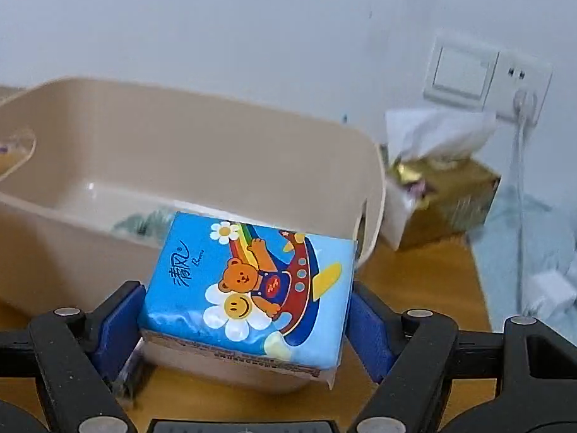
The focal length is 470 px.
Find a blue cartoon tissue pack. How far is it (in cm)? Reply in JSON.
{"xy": [243, 292], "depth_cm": 13.0}
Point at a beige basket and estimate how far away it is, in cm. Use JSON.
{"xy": [114, 150], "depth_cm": 44.3}
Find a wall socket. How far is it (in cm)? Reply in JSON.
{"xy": [517, 73], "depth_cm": 53.5}
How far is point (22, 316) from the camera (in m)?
0.309
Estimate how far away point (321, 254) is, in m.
0.137
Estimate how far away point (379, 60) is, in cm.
57.5
